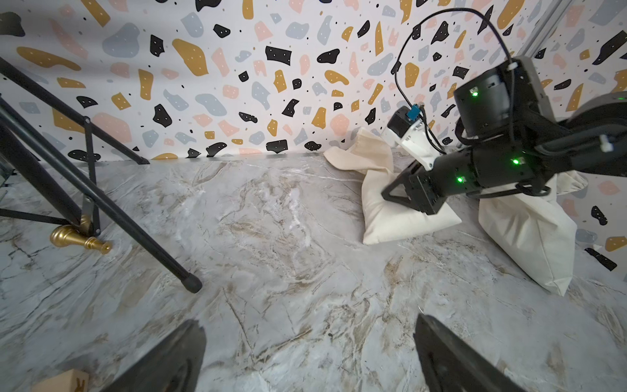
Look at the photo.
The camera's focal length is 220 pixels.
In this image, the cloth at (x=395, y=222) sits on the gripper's right.
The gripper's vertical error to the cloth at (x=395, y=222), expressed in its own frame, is 12.5 centimetres down.
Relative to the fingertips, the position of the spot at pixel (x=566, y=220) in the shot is higher.
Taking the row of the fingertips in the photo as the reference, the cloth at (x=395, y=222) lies above it.
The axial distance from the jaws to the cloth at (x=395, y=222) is 28.6 centimetres.
